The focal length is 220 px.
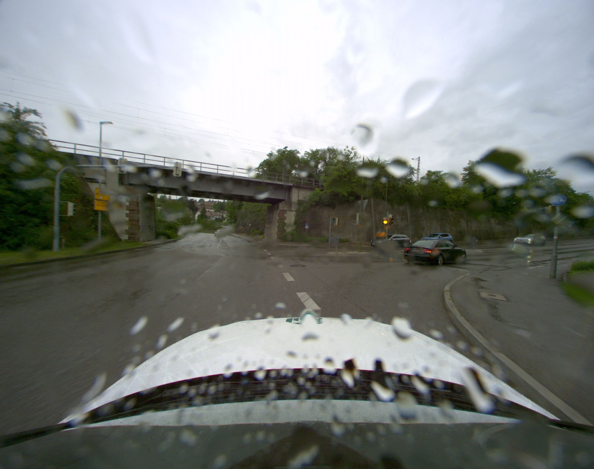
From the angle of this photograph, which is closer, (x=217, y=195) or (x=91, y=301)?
(x=91, y=301)

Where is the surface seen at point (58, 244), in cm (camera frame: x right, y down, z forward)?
(-1793, 78, 1640)

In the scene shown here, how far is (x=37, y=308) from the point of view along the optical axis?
456 centimetres

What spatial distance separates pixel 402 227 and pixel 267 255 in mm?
21448

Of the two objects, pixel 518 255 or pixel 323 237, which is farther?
pixel 323 237

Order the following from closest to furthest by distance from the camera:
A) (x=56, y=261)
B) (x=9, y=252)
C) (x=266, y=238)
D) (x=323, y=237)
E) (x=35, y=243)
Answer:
(x=56, y=261), (x=9, y=252), (x=35, y=243), (x=323, y=237), (x=266, y=238)

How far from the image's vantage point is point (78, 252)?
1525cm

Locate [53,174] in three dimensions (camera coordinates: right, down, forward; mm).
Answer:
(-16989, -3973, 15237)

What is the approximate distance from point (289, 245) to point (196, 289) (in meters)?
19.8

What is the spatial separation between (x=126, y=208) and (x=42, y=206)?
9.87m

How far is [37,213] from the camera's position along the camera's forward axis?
1487cm

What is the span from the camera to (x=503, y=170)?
1475 inches

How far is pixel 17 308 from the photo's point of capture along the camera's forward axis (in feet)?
14.9

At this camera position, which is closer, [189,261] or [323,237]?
[189,261]

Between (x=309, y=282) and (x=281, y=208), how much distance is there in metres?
24.6

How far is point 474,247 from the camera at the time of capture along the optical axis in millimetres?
25039

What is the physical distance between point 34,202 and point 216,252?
12143mm

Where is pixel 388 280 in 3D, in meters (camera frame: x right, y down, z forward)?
(2.95, 1.59, 7.55)

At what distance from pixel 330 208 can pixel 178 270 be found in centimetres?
2293

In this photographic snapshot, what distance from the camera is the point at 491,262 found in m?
13.7

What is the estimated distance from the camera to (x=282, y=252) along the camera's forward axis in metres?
17.6

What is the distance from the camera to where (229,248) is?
2198 cm

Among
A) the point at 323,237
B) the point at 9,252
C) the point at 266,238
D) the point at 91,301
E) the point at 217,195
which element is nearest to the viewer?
the point at 91,301
